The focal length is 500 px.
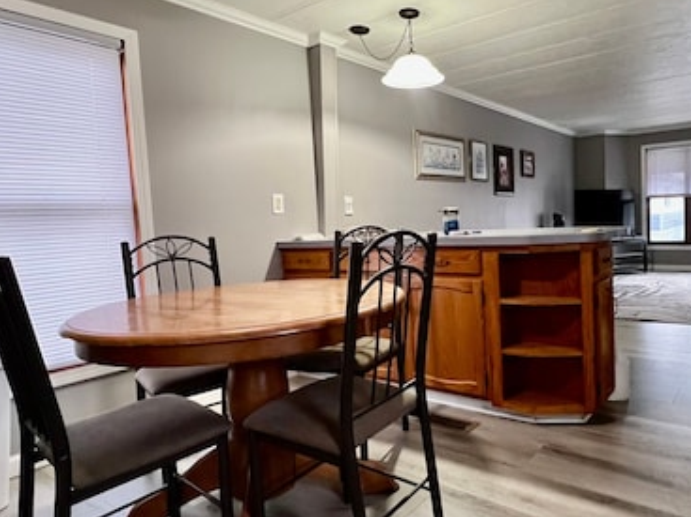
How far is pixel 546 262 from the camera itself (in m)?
2.32

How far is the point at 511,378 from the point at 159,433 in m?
1.72

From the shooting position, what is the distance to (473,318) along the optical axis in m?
2.43

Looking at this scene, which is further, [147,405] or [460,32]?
[460,32]

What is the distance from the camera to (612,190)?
6.82m

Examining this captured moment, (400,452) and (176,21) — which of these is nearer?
(400,452)

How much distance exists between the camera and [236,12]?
3158 mm

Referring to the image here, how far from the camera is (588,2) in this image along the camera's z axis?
9.19 ft

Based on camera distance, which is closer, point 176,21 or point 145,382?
point 145,382

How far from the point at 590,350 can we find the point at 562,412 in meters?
0.33

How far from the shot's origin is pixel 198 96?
9.99 feet

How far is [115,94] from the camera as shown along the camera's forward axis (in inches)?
108

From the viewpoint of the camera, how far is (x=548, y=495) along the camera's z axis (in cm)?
169

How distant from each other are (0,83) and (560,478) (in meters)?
2.80

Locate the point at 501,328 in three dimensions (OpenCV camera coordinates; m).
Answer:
(0.79, 0.35, 2.38)

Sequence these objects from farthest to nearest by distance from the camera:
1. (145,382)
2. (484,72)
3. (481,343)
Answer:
(484,72)
(481,343)
(145,382)

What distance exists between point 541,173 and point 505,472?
5.40m

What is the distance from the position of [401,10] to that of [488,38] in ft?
2.68

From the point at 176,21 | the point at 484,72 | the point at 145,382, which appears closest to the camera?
the point at 145,382

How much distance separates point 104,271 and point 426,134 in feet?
9.39

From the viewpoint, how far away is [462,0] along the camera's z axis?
288 centimetres

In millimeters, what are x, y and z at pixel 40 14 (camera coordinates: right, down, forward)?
(-1294, -1084, 2508)

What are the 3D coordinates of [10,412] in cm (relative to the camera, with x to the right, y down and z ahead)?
(-128, 61, 232)
